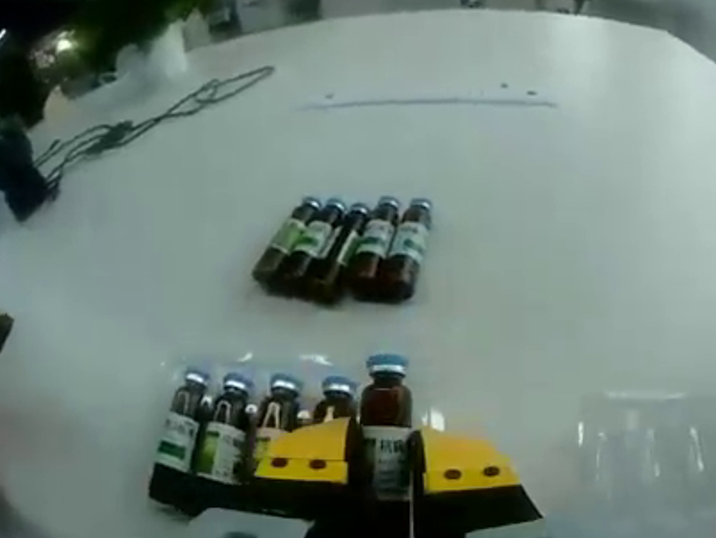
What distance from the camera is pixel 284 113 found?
0.404 meters

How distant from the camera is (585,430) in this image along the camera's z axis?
129 mm

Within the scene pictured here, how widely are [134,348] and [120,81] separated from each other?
1.245m

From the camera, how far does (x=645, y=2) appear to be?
3.045 feet

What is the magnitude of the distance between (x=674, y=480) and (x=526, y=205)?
18.9cm

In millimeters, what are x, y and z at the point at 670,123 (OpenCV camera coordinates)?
(324, -149, 272)

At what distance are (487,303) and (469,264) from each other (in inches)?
1.13

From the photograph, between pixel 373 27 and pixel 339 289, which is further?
pixel 373 27

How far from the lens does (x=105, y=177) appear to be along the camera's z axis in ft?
1.340

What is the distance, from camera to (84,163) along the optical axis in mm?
484

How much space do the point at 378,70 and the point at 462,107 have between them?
0.174m

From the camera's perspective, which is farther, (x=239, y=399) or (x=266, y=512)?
(x=239, y=399)

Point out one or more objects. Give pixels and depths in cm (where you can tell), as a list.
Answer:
- clear box (695, 451)
- white table (647, 214): 20.1 cm

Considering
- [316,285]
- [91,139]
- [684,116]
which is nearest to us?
[316,285]

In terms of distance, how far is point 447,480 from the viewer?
77 millimetres

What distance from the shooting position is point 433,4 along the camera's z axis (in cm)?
93.5

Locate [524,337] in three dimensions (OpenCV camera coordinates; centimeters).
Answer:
(7.9, 3.4, 16.7)

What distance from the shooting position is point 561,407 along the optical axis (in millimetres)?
139
